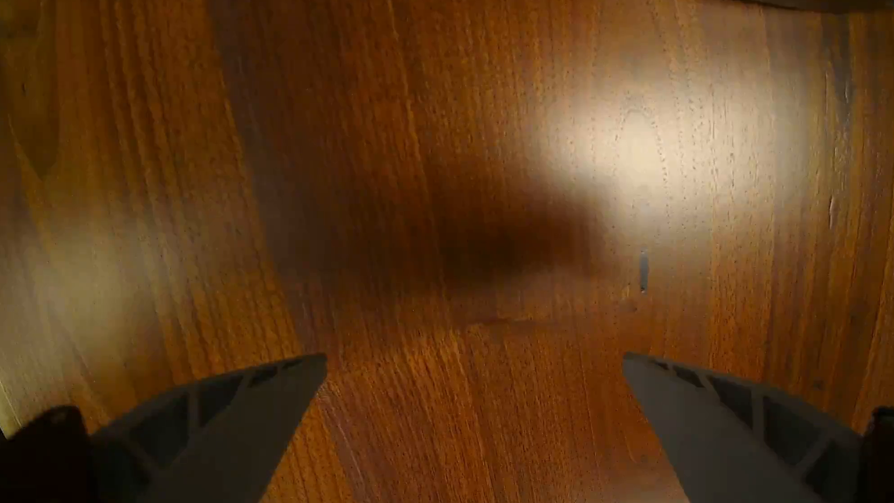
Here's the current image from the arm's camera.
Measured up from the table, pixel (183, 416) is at 99mm.
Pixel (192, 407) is 98mm above the table.
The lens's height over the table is 154mm.
